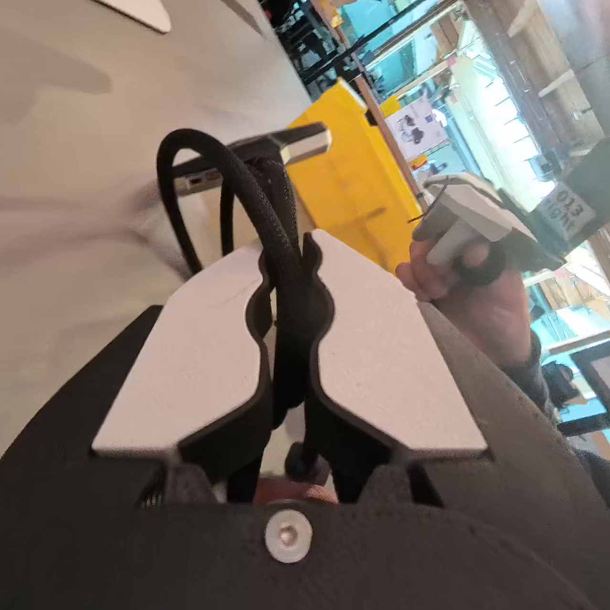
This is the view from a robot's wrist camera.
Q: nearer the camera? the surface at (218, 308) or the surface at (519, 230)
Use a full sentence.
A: Measured from the camera, the closer of the surface at (218, 308) and the surface at (519, 230) is the surface at (218, 308).
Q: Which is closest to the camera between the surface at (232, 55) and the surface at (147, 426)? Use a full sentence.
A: Of the surface at (232, 55) and the surface at (147, 426), the lower depth value goes to the surface at (147, 426).
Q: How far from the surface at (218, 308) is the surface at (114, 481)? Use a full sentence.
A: Going straight from the surface at (114, 481) to the surface at (218, 308) covers 4.2 cm.
